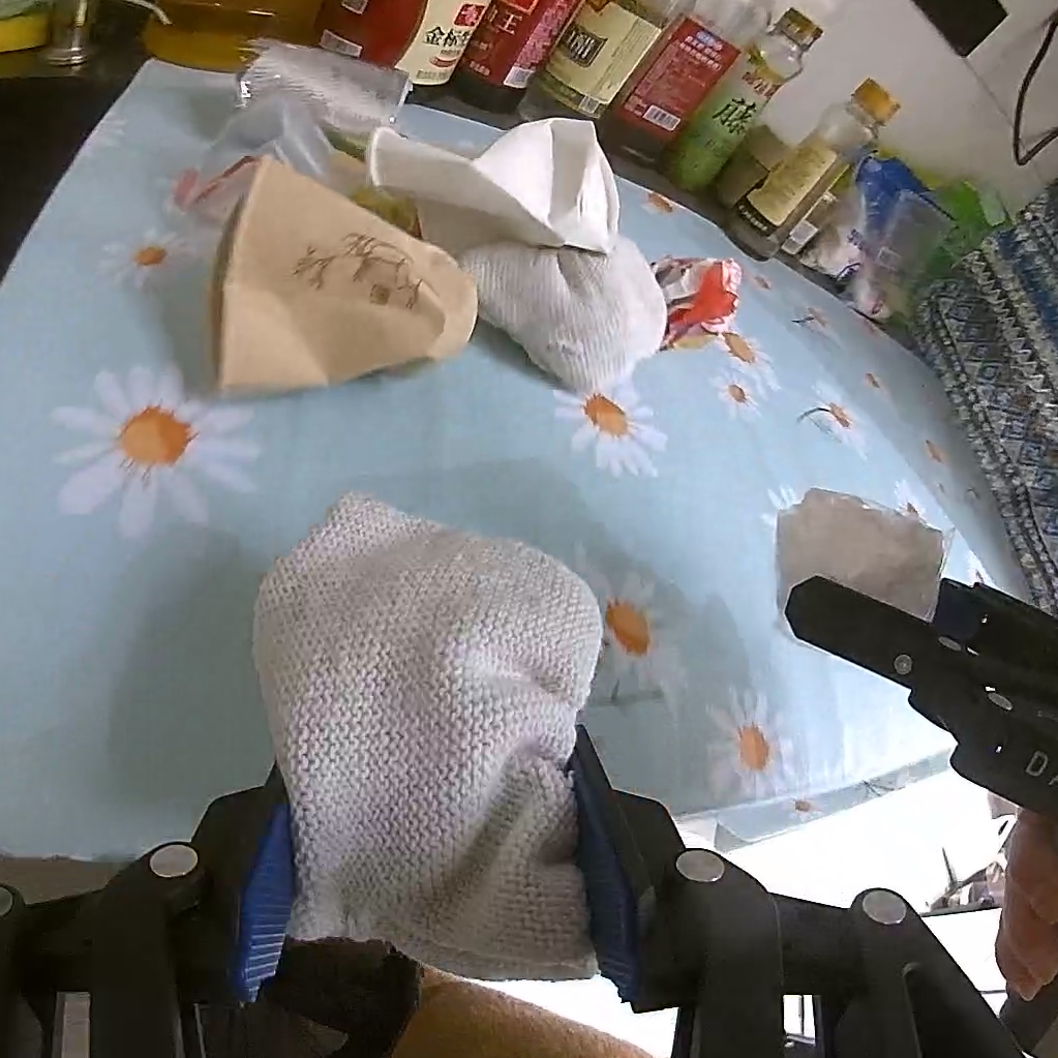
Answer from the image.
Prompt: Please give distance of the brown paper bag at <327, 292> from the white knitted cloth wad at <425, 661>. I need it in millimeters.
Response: 131 millimeters

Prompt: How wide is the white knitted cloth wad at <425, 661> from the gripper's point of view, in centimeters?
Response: 5.1 centimeters

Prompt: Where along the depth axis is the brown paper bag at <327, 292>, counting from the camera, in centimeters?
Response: 17.9 centimeters

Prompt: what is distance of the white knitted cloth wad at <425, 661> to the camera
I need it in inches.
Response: 4.1 inches

